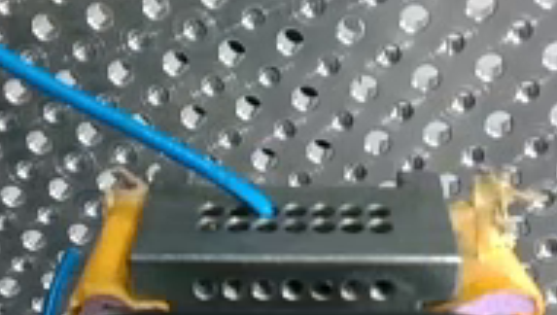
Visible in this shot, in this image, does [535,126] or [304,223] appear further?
[535,126]

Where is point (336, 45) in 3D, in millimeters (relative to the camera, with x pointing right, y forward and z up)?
(19, 280, 36)

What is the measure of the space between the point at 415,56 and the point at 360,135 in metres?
0.034

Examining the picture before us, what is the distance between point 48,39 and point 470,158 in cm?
14.9

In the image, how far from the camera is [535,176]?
0.290 metres

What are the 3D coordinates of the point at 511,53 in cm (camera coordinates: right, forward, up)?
(7.2, 27.0, 3.2)

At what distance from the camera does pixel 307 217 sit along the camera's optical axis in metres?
0.122

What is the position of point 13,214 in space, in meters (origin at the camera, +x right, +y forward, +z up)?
(-0.103, 0.341, -0.022)

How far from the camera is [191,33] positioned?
0.290 meters

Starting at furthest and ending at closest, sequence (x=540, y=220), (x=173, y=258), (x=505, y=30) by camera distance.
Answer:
1. (x=540, y=220)
2. (x=505, y=30)
3. (x=173, y=258)

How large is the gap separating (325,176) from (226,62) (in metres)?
0.053

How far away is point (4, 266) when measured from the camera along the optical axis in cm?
35.5

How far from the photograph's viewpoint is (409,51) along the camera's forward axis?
27.6 centimetres

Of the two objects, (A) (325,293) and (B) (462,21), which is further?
(B) (462,21)

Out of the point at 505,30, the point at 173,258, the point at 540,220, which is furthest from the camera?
the point at 540,220

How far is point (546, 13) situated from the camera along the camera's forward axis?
0.262m

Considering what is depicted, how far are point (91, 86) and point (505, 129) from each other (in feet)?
0.464

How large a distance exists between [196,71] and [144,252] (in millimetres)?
181

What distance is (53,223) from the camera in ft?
1.114

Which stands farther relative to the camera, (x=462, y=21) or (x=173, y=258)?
(x=462, y=21)

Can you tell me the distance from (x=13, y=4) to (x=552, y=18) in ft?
0.575

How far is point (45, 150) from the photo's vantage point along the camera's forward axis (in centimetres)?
32.3

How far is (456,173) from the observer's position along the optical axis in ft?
0.968
